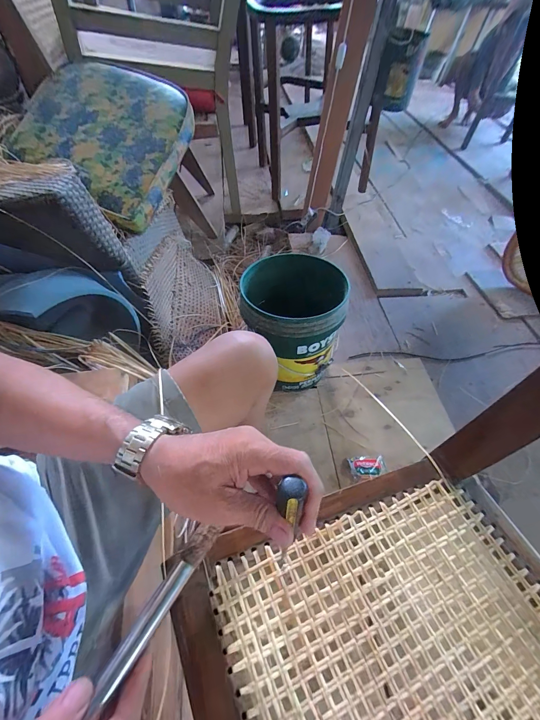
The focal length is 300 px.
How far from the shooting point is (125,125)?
0.820 metres

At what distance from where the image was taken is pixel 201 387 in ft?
1.409

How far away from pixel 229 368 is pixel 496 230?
1930 mm

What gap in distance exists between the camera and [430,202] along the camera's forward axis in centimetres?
175.1

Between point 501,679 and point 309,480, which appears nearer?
point 309,480

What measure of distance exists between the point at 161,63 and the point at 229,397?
1.183 meters

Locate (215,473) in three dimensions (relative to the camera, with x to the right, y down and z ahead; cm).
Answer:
(-4.1, 8.6, 22.9)

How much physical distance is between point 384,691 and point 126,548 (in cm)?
30.9

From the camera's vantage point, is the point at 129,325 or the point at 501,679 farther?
the point at 129,325

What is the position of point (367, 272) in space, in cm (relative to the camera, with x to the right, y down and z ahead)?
(43.0, -38.5, 134.2)

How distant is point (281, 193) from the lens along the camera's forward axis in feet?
5.416

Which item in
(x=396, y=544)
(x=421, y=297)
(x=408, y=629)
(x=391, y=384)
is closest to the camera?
(x=408, y=629)

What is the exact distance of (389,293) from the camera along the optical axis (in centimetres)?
125.7

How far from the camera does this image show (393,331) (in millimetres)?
1147

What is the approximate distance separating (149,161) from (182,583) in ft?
2.974

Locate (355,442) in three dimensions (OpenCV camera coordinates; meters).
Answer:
(0.250, 0.239, 0.885)

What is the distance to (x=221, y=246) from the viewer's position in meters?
1.407

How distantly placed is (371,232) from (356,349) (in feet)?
2.336

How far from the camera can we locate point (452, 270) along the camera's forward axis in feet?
4.578

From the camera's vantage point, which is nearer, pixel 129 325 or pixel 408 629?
pixel 408 629

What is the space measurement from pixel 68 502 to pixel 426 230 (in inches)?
71.45

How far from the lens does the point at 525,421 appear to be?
30.4cm

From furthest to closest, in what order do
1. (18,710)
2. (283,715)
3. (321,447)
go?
1. (321,447)
2. (283,715)
3. (18,710)
